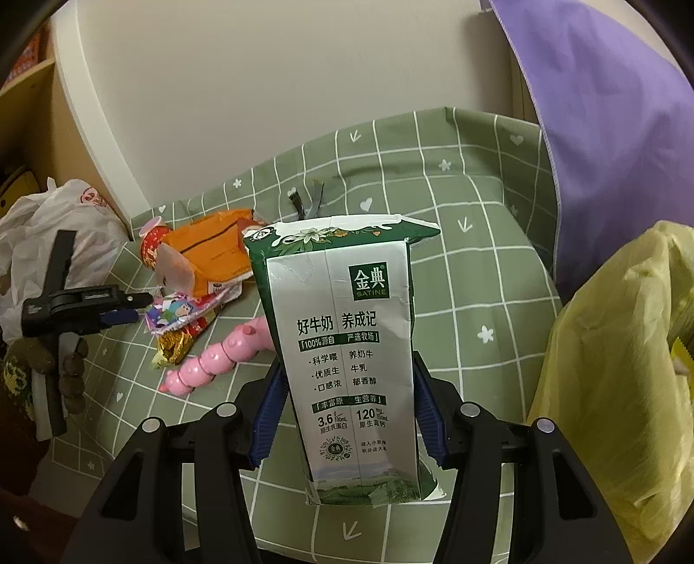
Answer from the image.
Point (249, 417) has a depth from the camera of 73 millimeters.
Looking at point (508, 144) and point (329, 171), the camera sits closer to point (508, 144).
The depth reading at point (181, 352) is 226 millimeters.
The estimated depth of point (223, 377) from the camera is 220 millimeters.
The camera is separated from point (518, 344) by 174 millimeters.
